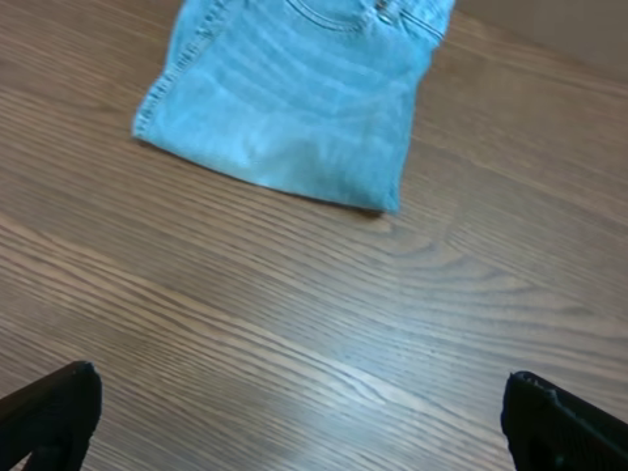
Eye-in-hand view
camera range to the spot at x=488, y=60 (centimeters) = 42.9
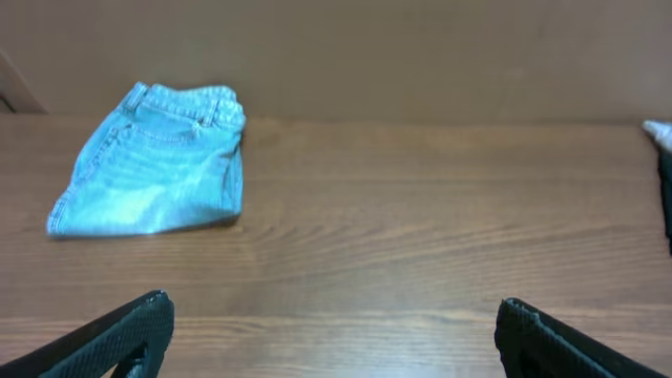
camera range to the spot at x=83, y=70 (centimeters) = 53.5
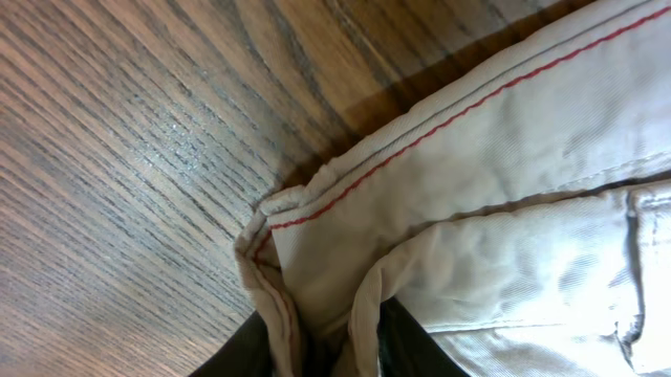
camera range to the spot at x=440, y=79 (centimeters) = 7.2
